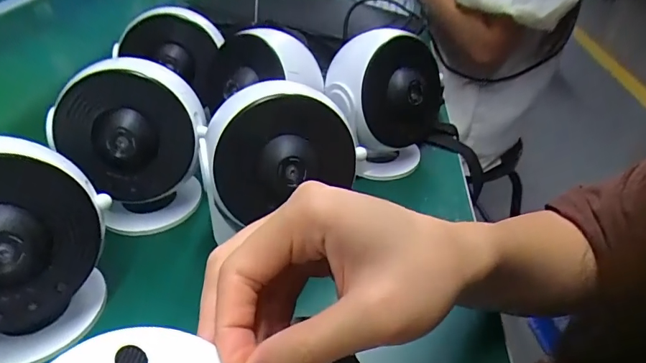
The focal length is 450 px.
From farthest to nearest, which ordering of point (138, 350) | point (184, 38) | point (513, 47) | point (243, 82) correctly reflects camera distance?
point (513, 47) → point (184, 38) → point (243, 82) → point (138, 350)

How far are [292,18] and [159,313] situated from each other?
49.1 cm

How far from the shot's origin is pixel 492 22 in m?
0.795

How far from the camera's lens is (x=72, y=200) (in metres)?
0.260

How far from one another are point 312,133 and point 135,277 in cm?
22.3

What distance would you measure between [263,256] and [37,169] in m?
0.165

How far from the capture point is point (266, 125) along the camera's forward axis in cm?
28.6

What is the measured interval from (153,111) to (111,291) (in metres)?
0.180

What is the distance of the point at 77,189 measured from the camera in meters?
0.259

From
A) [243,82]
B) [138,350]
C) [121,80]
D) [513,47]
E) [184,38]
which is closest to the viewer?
[138,350]

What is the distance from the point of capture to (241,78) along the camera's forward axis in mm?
385

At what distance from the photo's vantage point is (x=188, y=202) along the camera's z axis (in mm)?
371

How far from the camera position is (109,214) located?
36.3cm

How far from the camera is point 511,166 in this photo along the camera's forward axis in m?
1.006

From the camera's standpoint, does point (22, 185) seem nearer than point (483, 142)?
Yes

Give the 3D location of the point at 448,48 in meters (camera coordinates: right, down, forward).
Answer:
(0.208, -0.222, 0.751)

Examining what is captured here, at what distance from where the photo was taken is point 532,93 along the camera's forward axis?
90.8 centimetres

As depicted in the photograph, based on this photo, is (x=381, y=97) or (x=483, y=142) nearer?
(x=381, y=97)

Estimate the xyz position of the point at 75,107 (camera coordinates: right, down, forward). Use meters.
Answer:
(-0.176, -0.053, 0.321)

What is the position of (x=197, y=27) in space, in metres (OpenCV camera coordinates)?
(-0.119, -0.146, 0.428)

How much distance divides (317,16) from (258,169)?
0.448m

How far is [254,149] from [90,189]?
0.329 ft

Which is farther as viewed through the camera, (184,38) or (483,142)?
(483,142)
